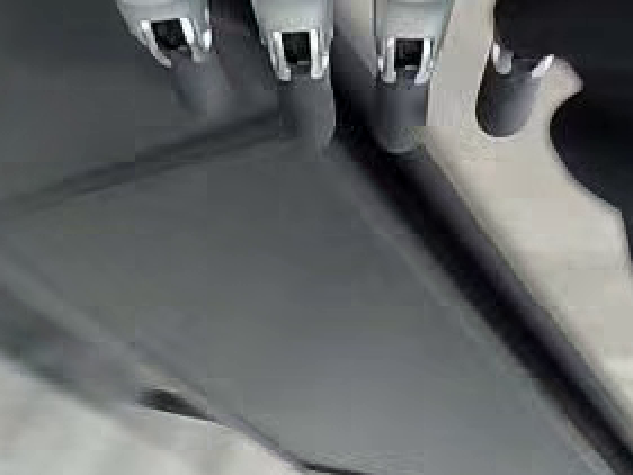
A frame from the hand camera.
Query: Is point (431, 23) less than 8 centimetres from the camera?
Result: No.
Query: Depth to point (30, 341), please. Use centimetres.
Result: That's 75.2 centimetres.
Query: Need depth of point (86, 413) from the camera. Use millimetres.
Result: Depth: 786 millimetres.
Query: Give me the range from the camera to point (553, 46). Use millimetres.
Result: Close to 67 millimetres.
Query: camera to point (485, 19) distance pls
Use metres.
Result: That's 0.203 metres.
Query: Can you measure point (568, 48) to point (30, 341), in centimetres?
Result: Roughly 76.7 centimetres.
